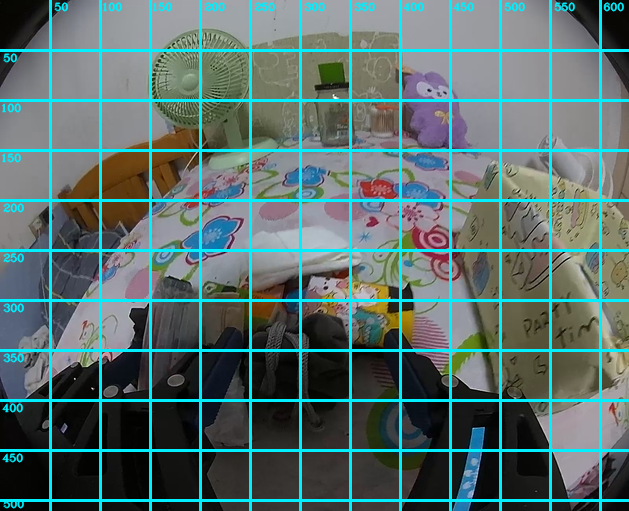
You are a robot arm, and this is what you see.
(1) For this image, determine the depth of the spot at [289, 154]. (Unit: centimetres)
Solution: 46.3 centimeters
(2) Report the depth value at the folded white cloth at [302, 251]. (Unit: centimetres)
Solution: 18.9 centimeters
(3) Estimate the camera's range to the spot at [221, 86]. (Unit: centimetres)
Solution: 31.6 centimeters
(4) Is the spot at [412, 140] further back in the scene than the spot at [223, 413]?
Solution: Yes
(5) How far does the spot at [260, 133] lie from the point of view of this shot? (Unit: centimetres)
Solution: 57.6 centimeters
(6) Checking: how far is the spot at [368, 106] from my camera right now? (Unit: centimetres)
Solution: 50.0 centimeters
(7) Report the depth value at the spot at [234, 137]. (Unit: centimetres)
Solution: 47.6 centimeters
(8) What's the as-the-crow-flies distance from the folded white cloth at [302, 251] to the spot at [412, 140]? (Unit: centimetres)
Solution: 45.4 centimeters
